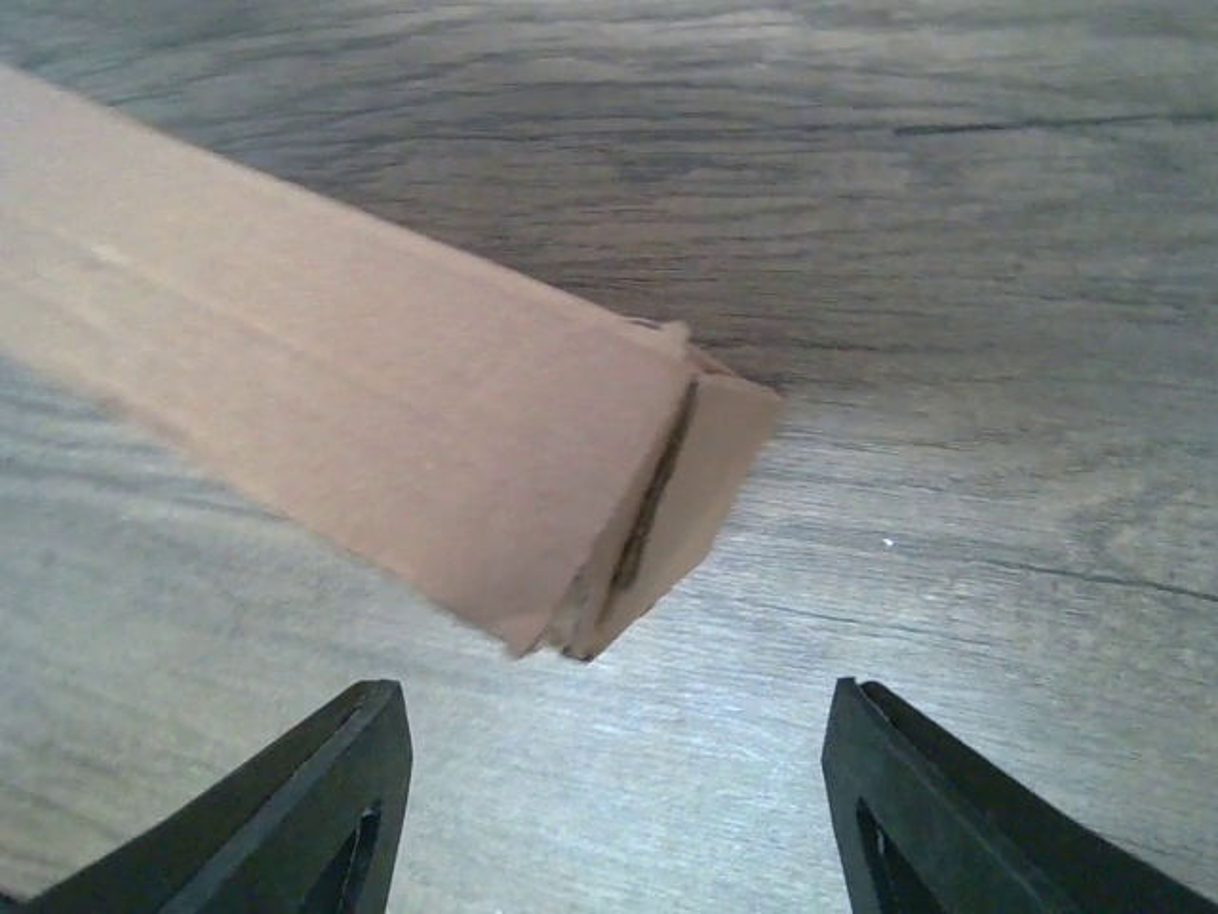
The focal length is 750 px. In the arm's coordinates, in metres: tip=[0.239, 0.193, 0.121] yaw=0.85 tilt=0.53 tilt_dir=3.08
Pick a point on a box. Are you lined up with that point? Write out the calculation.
Box: at (530, 452)
Going straight down, the gripper lands at: (755, 574)
Error right in the picture ≈ -0.014 m
Error up in the picture ≈ 0.036 m
Picture right, in the arm's axes = (cos(yaw), sin(yaw)) = (cos(0.85), sin(0.85)) = (0.660, 0.751)
Picture up, in the arm's axes = (-sin(yaw), cos(yaw)) = (-0.751, 0.660)
Move = error right × picture right + error up × picture up = -0.014 × (0.660, 0.751) + 0.036 × (-0.751, 0.660) = (-0.036, 0.013) m
New position = tip + move = (0.239, 0.193) + (-0.036, 0.013) = (0.203, 0.206) m
Distance to move = √((-0.036)² + 0.013²) = 0.038 m
Lined up (within 0.02 m)? 0.038 ≥ 0.02, so no
